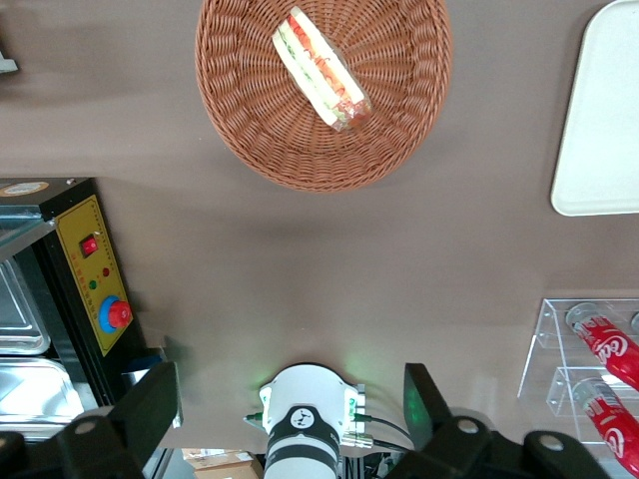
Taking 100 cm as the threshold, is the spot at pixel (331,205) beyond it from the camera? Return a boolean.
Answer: False
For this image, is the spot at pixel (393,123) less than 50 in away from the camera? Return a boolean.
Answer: True
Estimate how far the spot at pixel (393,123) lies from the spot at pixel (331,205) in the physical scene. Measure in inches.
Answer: 5.8 in.
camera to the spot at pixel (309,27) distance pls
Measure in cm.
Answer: 41.8 cm.
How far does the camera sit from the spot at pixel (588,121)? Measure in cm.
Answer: 50.5 cm.
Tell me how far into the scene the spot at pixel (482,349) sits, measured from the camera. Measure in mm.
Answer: 689 mm.
